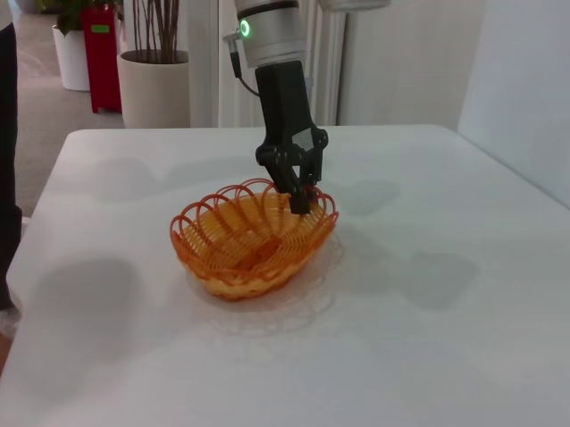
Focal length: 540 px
Of the pair point [268, 286] and the basket at [254, 240], the one farther out is the basket at [254, 240].
Measured from the camera, the closer of point [199, 24] and point [292, 317] is point [292, 317].
Point [142, 338] sits 392 mm from the camera.
